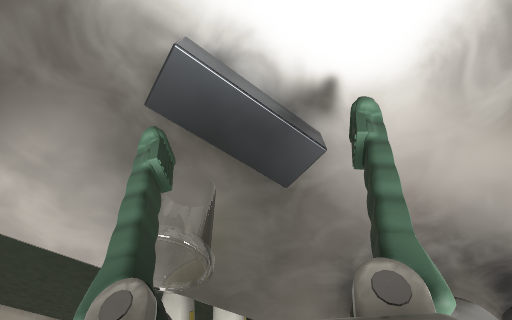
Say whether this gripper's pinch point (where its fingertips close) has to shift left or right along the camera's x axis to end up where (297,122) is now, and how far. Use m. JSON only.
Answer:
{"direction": "right", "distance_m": 0.031}

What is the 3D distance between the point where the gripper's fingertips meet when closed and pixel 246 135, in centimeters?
1.2

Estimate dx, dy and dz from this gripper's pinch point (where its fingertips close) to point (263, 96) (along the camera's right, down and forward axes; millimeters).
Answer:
(5, -28, 9)

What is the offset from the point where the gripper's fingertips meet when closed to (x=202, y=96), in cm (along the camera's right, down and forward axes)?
(-3.7, -2.3, -0.7)

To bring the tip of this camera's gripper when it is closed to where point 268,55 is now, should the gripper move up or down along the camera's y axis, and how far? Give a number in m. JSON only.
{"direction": "up", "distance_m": 0.056}

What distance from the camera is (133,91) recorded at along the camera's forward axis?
0.642 ft

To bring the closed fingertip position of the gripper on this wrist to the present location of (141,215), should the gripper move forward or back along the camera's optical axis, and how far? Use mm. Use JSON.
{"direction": "back", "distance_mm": 66}

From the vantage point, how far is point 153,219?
0.397 feet

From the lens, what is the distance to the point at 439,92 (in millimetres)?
194

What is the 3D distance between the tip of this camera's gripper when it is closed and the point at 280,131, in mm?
19

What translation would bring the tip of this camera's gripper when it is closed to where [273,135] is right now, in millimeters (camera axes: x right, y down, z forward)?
(12, 1, 9)

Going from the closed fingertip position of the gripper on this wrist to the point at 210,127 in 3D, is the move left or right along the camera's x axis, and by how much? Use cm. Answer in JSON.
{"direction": "left", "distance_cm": 3.4}

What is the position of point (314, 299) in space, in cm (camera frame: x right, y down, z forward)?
(8.9, 21.1, 37.8)

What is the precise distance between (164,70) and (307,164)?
0.405ft

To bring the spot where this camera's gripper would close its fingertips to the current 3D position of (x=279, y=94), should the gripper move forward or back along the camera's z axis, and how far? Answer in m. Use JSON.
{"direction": "forward", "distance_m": 0.020}

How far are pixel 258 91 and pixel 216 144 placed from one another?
5.1 centimetres

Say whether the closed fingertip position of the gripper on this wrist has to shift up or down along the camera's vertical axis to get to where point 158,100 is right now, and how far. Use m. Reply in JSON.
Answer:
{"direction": "up", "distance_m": 0.021}

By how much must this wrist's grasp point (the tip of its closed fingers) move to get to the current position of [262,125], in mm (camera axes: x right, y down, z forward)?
(4, -5, 5)

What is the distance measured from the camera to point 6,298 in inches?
88.46

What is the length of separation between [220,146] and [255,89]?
0.164 feet
